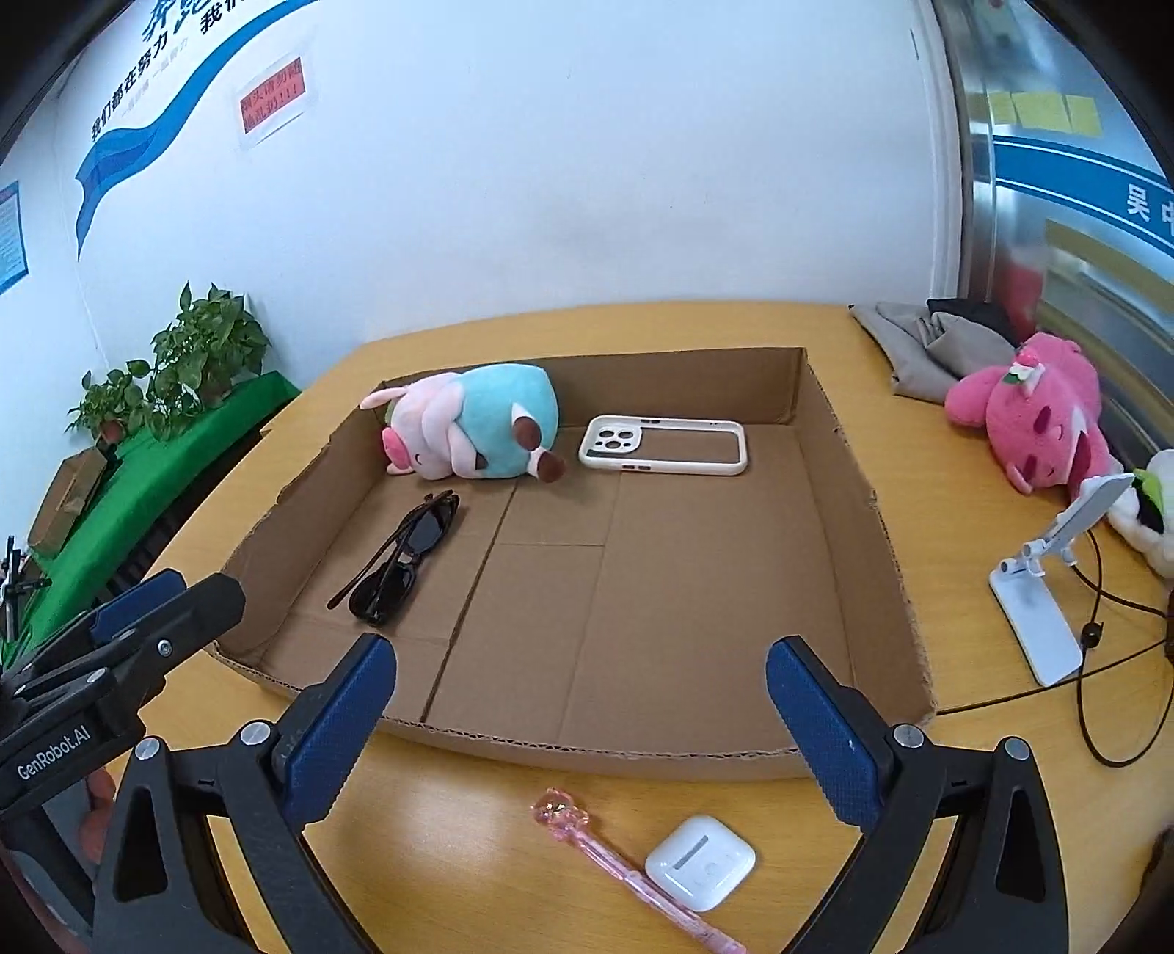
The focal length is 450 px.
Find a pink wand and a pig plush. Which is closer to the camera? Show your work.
Pink wand: pixel (556, 809), depth ≈ 18.8 cm
Pig plush: pixel (483, 422), depth ≈ 35.4 cm
Comparison: 18.8 < 35.4
Answer: pink wand
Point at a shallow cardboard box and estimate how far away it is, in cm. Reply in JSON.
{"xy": [596, 621], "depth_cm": 27.9}
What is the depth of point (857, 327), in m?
0.610
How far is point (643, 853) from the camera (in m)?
0.171
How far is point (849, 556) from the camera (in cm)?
24.5
